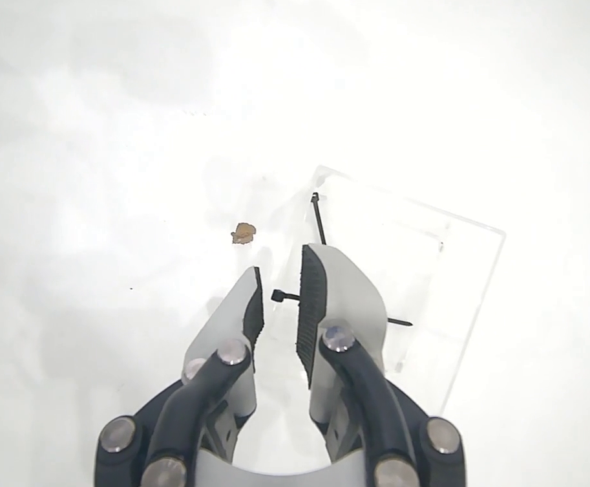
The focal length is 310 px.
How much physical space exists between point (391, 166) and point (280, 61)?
8.5 cm

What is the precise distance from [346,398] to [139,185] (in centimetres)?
15.0

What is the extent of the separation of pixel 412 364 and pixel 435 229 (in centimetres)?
8.2

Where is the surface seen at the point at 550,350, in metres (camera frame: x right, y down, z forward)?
(0.164, 0.070, 0.195)

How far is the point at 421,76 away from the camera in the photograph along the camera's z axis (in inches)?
6.99

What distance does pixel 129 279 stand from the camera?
16.9 centimetres

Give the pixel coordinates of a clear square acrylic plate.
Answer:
(459, 276)

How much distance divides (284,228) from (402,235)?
0.07 m

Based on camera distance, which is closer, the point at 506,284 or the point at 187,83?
the point at 187,83

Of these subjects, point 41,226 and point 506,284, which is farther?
point 506,284

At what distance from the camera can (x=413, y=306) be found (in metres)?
0.18

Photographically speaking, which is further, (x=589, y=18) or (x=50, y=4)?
(x=589, y=18)

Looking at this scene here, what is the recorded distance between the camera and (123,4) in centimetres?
16.2

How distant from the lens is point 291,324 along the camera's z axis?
0.18m

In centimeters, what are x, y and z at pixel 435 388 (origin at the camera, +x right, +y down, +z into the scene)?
(8.5, 8.9, 18.8)

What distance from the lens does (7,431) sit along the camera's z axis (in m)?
0.17

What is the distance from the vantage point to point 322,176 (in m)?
0.18

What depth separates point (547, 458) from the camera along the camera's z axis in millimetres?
199
